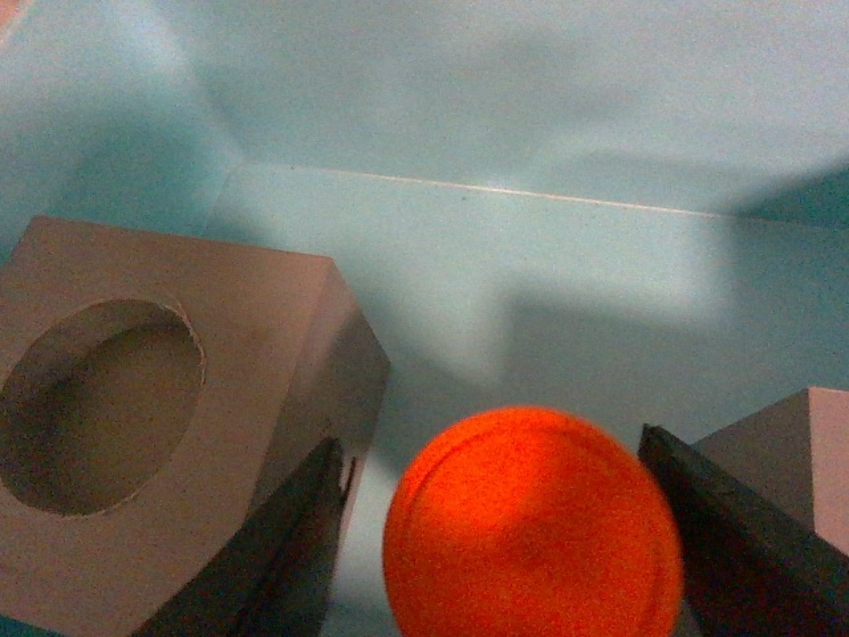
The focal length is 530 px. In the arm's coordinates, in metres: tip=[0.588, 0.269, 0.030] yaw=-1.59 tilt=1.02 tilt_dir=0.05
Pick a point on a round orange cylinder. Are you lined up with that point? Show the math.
Round orange cylinder: pixel (533, 526)
Going straight down, the gripper lands at: (466, 443)
Error right in the picture: about 0.010 m
Error up in the picture: about -0.017 m
Picture right, in the arm's axes = (cos(yaw), sin(yaw)) = (cos(-1.59), sin(-1.59)) = (-0.019, -1.000)
Picture up, in the arm's axes = (-sin(yaw), cos(yaw)) = (1.000, -0.019)
Move = error right * picture right + error up * picture up = 0.010 * (-0.019, -1.000) + (-0.017) * (1.000, -0.019) = (-0.017, -0.010) m
Goal = tip + move = (0.588, 0.269) + (-0.017, -0.010) = (0.571, 0.259) m
Length of the move = sqrt((-0.017)^2 + (-0.010)^2) = 0.01972 m
Lined up (within 0.02 m)? 0.01972 < 0.02, so yes
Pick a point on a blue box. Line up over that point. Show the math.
Blue box: pixel (464, 106)
Going straight down, the gripper lands at: (466, 443)
Error right in the picture: about 0.001 m
Error up in the picture: about 0.145 m
Picture right, in the arm's axes = (cos(yaw), sin(yaw)) = (cos(-1.59), sin(-1.59)) = (-0.019, -1.000)
Picture up, in the arm's axes = (-sin(yaw), cos(yaw)) = (1.000, -0.019)
Move = error right * picture right + error up * picture up = 0.001 * (-0.019, -1.000) + 0.145 * (1.000, -0.019) = (0.145, -0.004) m
Goal = tip + move = (0.588, 0.269) + (0.145, -0.004) = (0.733, 0.265) m
Length of the move = sqrt(0.145^2 + (-0.004)^2) = 0.145 m
Lined up before the move (within 0.02 m)? 0.145 >= 0.02, so no
